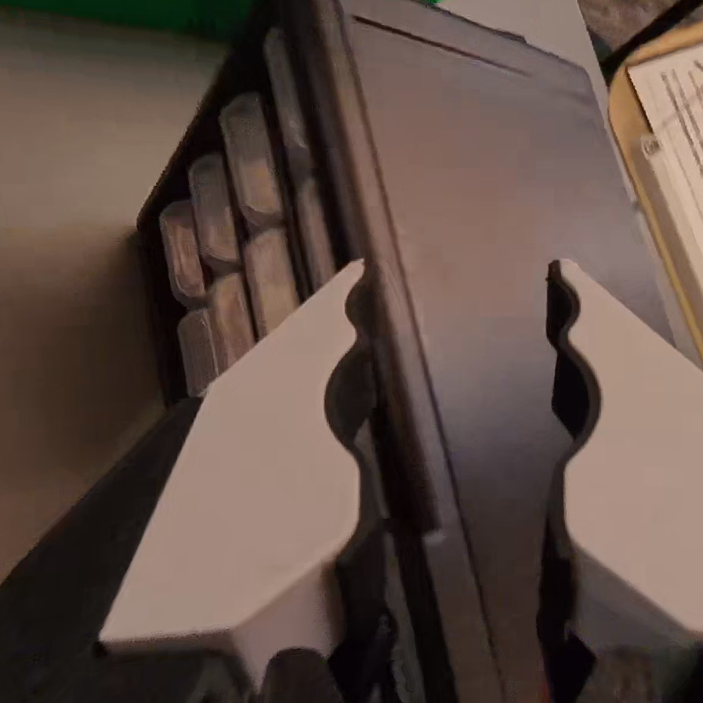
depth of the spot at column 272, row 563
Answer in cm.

Approx. 7.3cm.

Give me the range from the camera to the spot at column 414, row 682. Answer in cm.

Approx. 17.6cm.

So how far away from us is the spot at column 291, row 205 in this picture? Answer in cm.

Approx. 25.0cm.

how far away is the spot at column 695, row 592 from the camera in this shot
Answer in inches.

Approx. 2.4in.

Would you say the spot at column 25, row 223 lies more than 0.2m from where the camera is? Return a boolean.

True

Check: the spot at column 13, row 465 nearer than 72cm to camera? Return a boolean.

True

